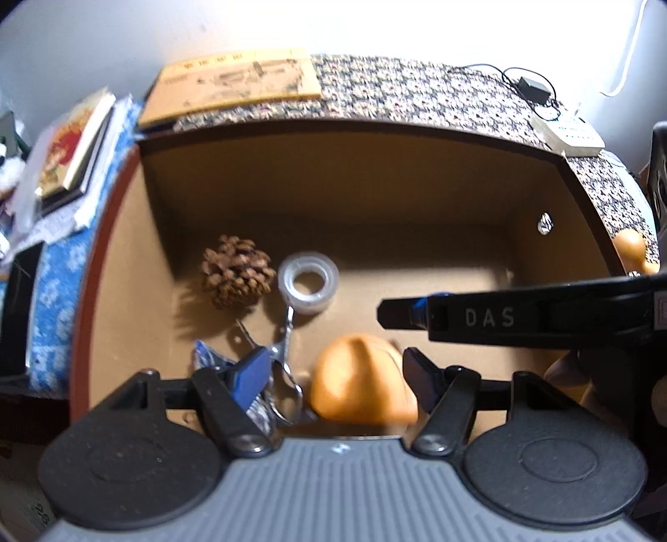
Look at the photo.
The estimated depth of the cardboard box at x=417, y=200 from the camera is 9.1 in.
The estimated depth of the scaly pinecone at x=236, y=277 from the camera is 7.1 in.
The estimated depth of pixel x=214, y=127 from the camera is 6.0 in.
